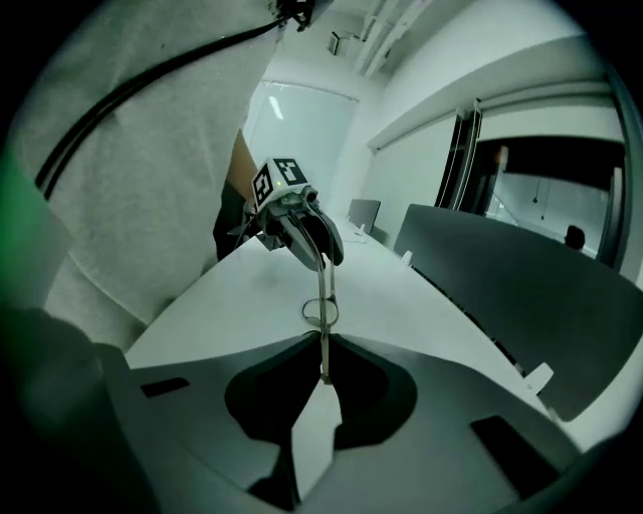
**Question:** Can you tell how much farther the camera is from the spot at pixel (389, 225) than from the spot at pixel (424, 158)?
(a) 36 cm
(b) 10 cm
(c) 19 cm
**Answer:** (a) 36 cm

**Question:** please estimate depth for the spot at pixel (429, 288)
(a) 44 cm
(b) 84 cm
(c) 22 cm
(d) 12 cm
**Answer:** (a) 44 cm

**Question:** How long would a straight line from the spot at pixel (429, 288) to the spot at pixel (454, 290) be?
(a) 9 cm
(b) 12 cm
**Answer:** (a) 9 cm

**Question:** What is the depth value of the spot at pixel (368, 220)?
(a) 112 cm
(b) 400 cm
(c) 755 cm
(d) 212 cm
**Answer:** (a) 112 cm

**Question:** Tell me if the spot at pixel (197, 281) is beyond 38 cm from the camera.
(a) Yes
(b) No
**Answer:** (b) No

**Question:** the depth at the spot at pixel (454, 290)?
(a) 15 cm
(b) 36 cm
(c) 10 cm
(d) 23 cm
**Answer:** (b) 36 cm

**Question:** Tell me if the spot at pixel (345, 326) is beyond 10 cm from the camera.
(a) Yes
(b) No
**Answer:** (a) Yes

